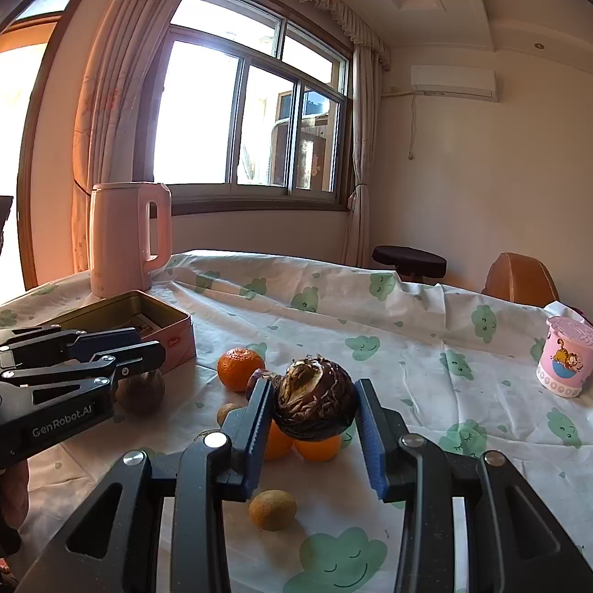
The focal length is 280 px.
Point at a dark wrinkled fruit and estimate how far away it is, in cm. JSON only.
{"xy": [316, 402], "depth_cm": 10.1}
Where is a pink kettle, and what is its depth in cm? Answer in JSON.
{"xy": [121, 260], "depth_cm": 42.6}
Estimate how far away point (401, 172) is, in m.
2.246
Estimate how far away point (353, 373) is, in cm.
30.1
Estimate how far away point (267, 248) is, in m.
1.771
